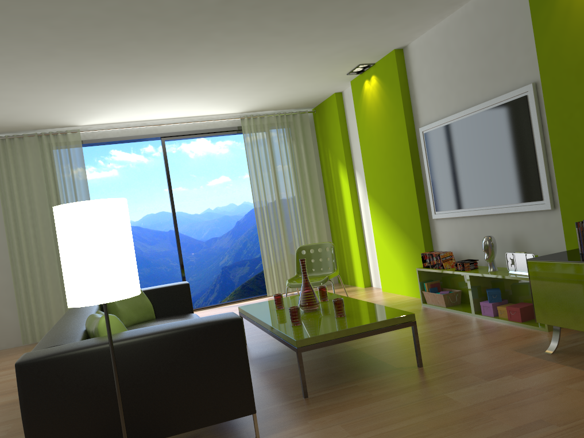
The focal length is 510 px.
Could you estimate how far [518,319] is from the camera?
3882mm

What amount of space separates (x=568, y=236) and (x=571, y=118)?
81cm

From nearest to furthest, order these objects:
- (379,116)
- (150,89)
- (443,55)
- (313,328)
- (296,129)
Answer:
(313,328) → (443,55) → (150,89) → (379,116) → (296,129)

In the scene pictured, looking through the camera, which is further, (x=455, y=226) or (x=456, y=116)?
(x=455, y=226)

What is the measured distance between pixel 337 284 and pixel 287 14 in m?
4.44

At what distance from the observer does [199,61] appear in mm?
4727

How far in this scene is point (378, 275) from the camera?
21.6 ft

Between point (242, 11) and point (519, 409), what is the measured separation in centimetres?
315

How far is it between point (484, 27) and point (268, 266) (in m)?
4.21

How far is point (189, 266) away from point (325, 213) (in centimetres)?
642

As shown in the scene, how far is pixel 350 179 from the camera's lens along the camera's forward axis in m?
6.80

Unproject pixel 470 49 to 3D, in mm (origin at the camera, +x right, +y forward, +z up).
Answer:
(1517, 4340, 1448)

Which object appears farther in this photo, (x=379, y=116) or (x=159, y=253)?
(x=159, y=253)

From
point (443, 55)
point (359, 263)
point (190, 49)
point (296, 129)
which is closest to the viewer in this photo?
point (190, 49)

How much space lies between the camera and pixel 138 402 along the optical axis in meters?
2.31

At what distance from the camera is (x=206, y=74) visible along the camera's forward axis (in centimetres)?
518

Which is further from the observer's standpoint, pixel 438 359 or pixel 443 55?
pixel 443 55

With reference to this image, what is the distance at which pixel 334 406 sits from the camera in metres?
2.81

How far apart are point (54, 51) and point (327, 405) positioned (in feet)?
10.9

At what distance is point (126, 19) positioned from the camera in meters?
3.61

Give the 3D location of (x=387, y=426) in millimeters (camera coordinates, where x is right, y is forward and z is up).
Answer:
(460, 2456, -1000)

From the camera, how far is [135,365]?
7.59 feet

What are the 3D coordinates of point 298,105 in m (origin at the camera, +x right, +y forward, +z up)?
(0.10, 7.26, 1.61)
